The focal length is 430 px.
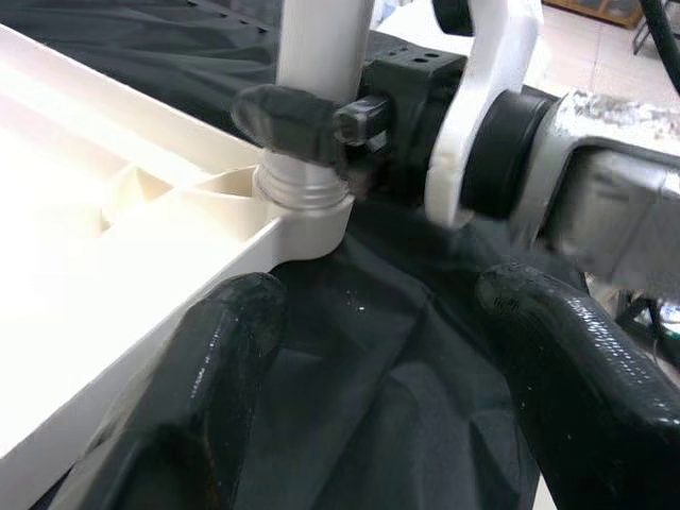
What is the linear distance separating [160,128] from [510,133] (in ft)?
0.59

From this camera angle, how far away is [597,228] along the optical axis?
0.13m

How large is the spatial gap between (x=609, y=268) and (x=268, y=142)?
0.13 m

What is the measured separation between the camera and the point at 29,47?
0.24 meters

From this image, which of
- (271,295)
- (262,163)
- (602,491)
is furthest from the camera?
(262,163)

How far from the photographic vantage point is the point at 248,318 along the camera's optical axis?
3.01 inches

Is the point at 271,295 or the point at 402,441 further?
the point at 402,441

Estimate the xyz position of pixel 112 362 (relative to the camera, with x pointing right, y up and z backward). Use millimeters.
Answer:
(-67, -31, -125)

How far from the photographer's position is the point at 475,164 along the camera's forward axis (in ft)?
0.44

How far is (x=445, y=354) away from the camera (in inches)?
7.60

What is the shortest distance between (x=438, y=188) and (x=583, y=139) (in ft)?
0.14

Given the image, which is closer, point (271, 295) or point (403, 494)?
point (271, 295)

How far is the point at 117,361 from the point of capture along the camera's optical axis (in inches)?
4.97

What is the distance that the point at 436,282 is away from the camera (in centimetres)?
22.3

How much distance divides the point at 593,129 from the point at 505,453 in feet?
0.39

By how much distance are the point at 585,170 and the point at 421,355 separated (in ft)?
0.34

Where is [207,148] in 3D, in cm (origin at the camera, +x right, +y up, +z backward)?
(-7.1, 5.6, -22.4)

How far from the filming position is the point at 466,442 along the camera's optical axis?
0.544 ft

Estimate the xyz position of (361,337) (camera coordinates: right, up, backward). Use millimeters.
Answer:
(8, -36, -192)

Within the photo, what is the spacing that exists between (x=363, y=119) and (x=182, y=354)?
0.09 m

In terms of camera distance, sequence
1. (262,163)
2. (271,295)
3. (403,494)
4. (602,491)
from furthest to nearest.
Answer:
(262,163), (403,494), (271,295), (602,491)

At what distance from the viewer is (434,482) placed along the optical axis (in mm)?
153

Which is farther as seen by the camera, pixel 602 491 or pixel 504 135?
pixel 504 135
